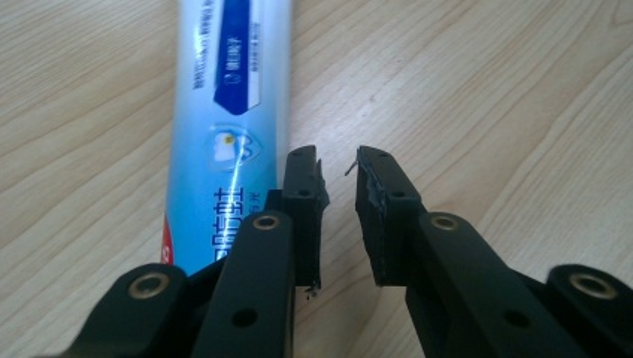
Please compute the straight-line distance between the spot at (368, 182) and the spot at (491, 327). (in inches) Approximately 2.0 in.
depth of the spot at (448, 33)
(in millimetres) Approximately 158 mm.
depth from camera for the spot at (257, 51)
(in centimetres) Approximately 11.1 cm.
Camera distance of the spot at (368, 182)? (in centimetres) Approximately 9.3 cm.
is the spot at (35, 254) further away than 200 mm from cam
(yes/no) No.
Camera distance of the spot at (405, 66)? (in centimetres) Approximately 15.0 cm.
